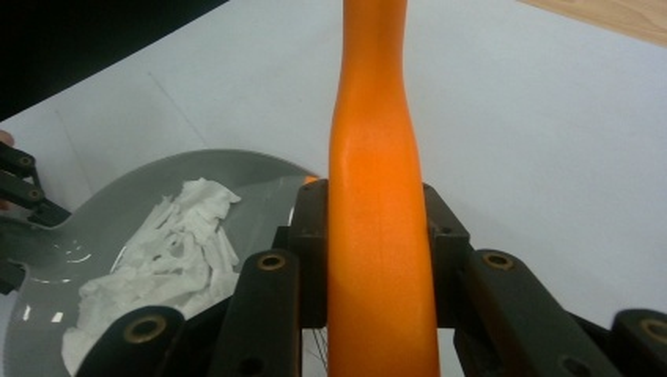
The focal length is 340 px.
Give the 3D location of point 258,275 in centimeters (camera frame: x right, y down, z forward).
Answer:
(-1.5, 1.7, 6.7)

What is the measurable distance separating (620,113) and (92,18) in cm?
49.6

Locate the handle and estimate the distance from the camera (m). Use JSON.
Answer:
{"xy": [378, 157], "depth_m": 0.086}

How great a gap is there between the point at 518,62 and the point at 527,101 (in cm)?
4.4

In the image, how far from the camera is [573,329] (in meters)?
0.052

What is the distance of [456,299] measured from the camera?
0.255 feet

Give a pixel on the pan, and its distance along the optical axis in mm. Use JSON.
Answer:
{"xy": [118, 195], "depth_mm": 230}

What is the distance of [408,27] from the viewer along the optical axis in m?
0.314

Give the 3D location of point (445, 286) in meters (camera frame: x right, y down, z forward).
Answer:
(0.026, 0.023, 0.079)

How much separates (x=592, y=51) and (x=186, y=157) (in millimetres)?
316

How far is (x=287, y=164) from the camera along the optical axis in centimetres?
24.6

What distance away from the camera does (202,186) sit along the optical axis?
0.810 ft

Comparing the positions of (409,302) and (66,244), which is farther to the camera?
(66,244)

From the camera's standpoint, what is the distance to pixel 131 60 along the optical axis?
0.364 metres

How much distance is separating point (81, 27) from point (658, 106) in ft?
1.721

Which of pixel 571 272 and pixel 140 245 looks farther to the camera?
pixel 140 245

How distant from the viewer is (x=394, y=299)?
0.234 ft

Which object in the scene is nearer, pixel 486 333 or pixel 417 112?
pixel 486 333

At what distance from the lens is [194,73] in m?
0.334
